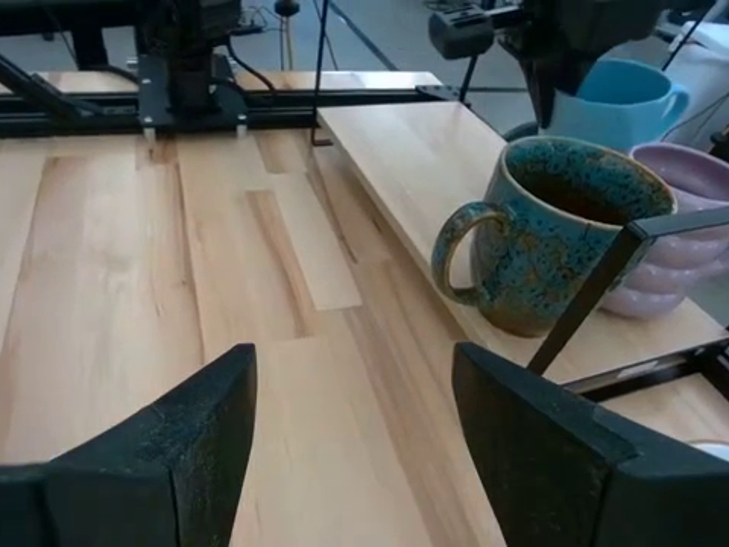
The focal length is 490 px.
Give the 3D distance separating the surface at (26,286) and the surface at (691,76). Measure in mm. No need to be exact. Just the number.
2689
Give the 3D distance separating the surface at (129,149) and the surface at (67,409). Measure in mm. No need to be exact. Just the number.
331
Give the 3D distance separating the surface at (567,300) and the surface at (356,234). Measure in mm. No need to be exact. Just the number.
227
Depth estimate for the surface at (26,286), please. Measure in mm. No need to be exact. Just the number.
365
